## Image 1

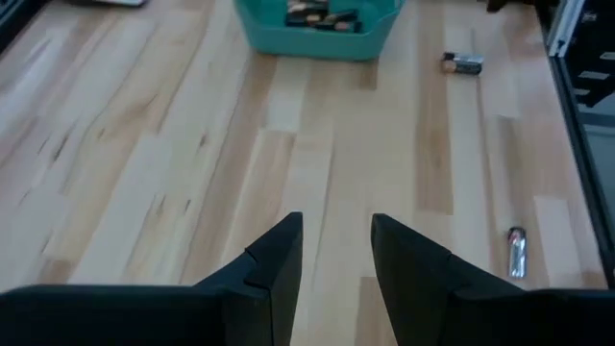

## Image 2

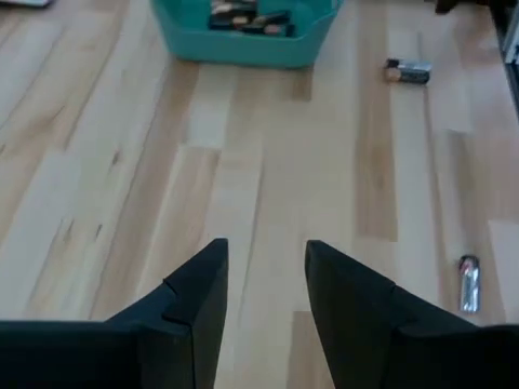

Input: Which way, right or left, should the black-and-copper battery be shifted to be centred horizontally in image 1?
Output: left
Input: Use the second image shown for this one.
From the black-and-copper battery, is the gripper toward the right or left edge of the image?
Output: left
